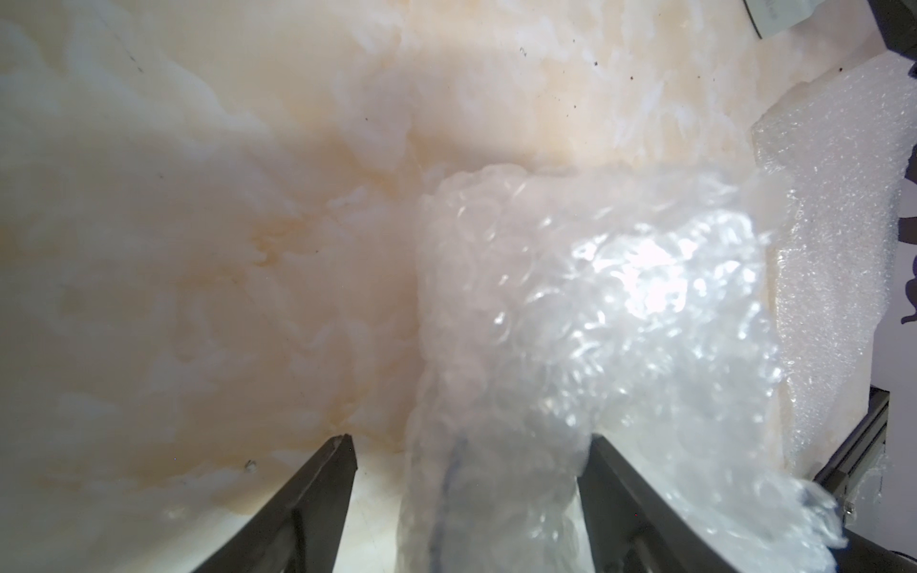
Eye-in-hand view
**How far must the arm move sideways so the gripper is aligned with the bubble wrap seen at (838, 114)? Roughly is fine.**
right 344 mm

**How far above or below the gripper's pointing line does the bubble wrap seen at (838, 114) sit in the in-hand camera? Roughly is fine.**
up 81 mm

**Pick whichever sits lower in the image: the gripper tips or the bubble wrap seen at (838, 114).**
the gripper tips

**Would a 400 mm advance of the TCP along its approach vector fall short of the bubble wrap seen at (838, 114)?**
no

